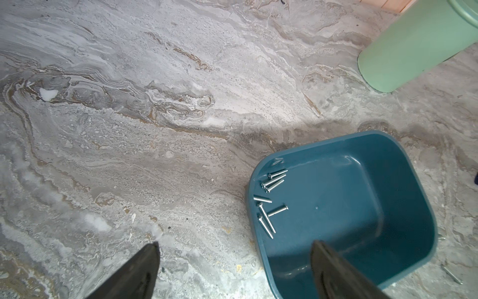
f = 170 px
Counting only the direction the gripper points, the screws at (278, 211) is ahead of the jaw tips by 11.9 centimeters.
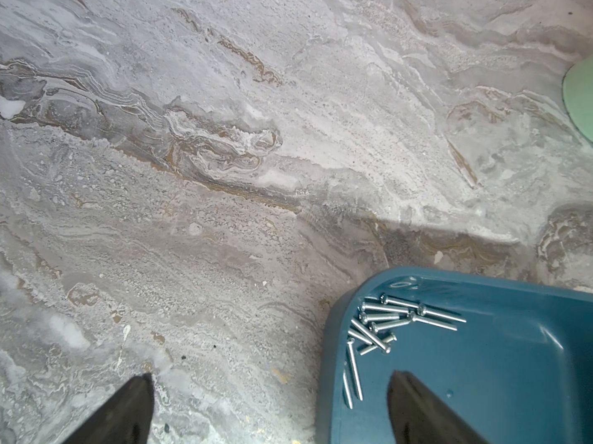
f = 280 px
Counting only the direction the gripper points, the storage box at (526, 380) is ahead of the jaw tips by 9.1 centimeters.
